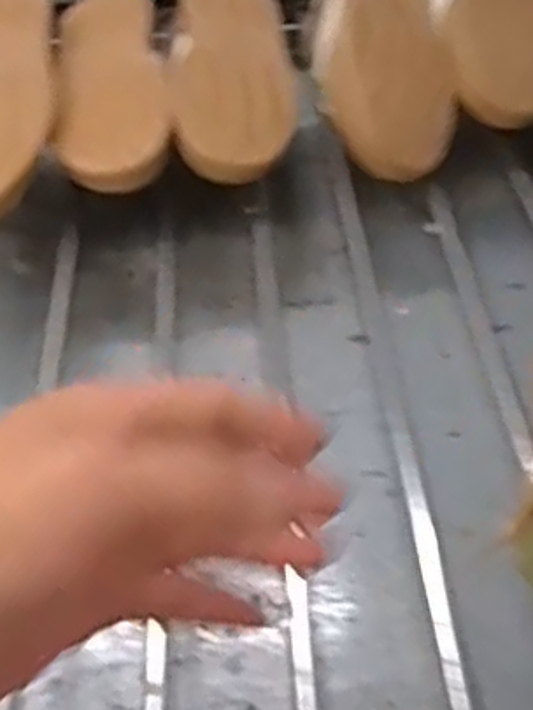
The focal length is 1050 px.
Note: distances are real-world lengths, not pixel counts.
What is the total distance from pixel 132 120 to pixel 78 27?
146mm

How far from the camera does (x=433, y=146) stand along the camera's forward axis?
725 millimetres

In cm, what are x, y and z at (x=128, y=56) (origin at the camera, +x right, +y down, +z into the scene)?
(-10.2, -22.1, 78.0)

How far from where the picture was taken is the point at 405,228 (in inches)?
31.81

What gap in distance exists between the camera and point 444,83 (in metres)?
0.75

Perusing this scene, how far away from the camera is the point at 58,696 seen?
1.719ft

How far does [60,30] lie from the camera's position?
0.83 metres

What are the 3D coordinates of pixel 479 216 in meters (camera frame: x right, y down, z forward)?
(0.166, -0.108, 0.803)

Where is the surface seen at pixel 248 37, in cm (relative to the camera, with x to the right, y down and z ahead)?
(-1.4, -23.8, 77.9)

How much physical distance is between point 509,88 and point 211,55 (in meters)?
0.22

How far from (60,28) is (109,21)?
1.71 inches

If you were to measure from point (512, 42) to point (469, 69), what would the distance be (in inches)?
1.76

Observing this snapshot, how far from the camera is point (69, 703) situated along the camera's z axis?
0.52 metres

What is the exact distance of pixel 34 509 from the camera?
23.6 cm

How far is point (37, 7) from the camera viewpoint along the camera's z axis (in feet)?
2.53

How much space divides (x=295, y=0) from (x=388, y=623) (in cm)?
61.3

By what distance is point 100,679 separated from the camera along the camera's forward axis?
53.0cm
